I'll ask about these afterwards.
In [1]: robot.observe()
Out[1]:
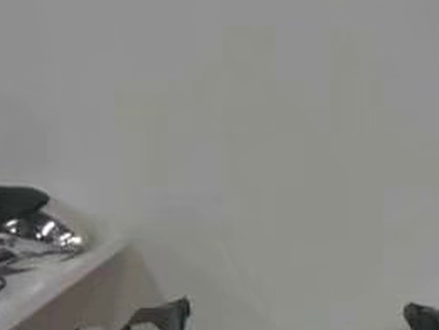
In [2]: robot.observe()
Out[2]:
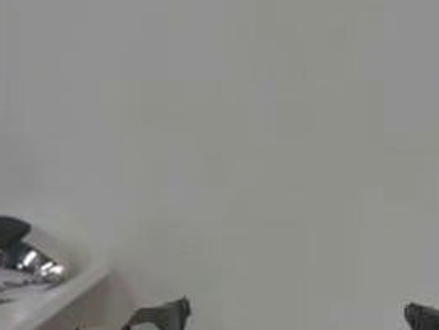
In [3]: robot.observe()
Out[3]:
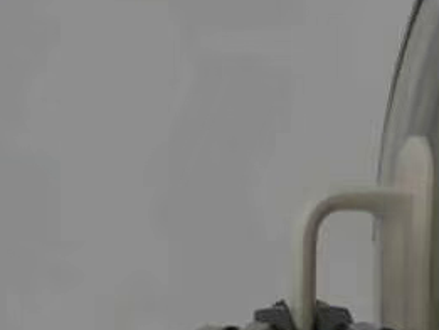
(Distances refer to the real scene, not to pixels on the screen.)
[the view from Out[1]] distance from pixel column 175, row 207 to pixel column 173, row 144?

Best guess: 8.0 cm.

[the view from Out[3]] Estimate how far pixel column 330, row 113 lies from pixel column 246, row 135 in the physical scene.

My estimate is 8.1 cm.

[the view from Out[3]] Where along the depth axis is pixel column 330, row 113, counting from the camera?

Roughly 51.1 cm from the viewpoint.

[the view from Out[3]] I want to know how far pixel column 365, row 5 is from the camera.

Depth: 51.3 cm.

